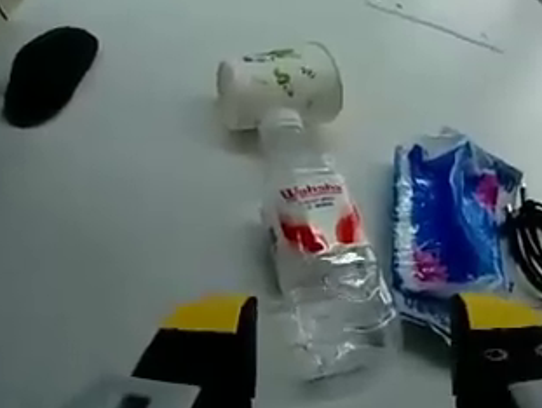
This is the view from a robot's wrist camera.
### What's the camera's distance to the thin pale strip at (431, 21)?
19.6 inches

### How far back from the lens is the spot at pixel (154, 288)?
8.4 inches

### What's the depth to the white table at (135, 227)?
9.0 inches

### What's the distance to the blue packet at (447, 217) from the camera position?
10.0 inches

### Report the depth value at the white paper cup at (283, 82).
9.8 inches

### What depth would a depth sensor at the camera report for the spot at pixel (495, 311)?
3.2 inches

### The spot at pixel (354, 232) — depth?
7.9 inches

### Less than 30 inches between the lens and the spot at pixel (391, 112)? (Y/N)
Y

